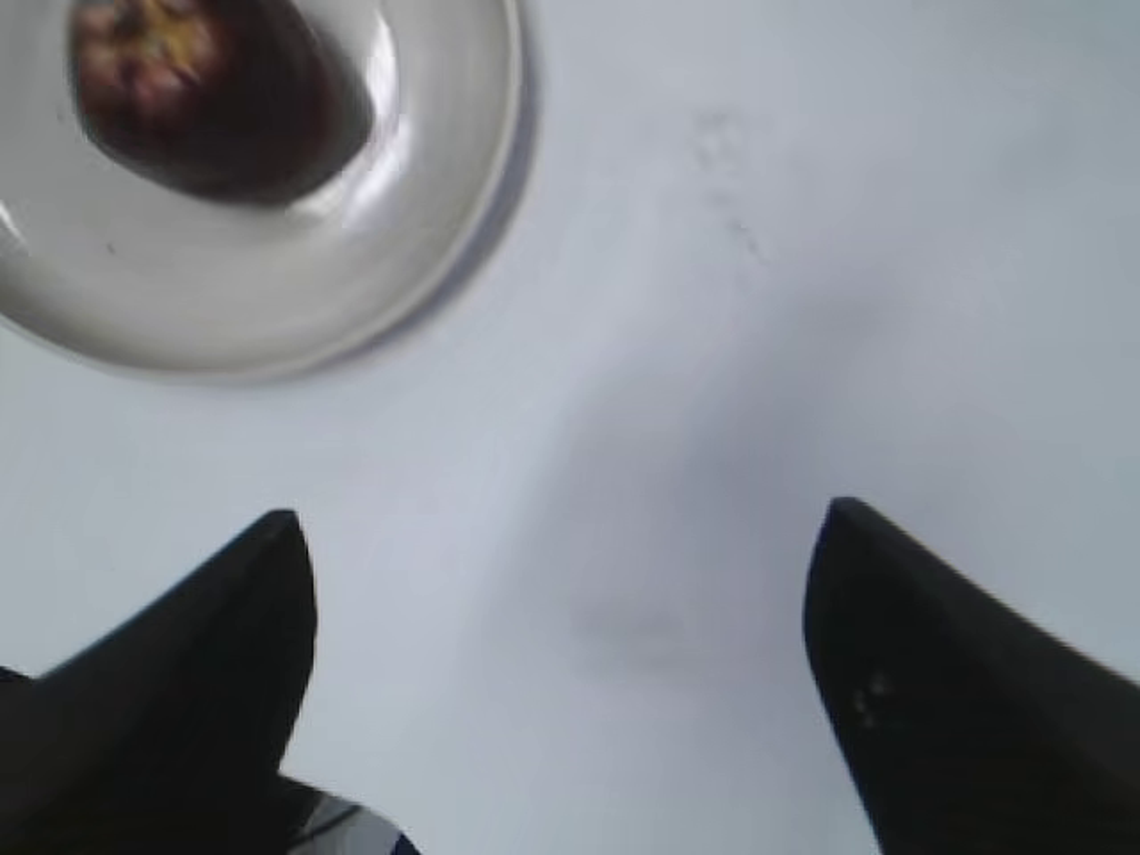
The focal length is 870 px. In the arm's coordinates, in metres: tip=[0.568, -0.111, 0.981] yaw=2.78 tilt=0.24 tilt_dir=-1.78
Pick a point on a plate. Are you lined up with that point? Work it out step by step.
Plate: at (125, 271)
Going straight down, the gripper lands at: (574, 366)
Gap right in the image ≈ -0.152 m
Gap up in the image ≈ 0.032 m
Image right, in the arm's axes = (cos(yaw), sin(yaw)) = (cos(2.78), sin(2.78)) = (-0.935, 0.354)
Image up, in the arm's axes = (-sin(yaw), cos(yaw)) = (-0.354, -0.935)
Move = gap right · image right + gap up · image up = -0.152 · (-0.935, 0.354) + 0.032 · (-0.354, -0.935) = (0.131, -0.084) m
Target = tip + move = (0.568, -0.111) + (0.131, -0.084) = (0.699, -0.195) m
Length of the move = √(0.131² + (-0.084)²) = 0.156 m
Lined up (within 0.02 m)? 0.156 ≥ 0.02, so no
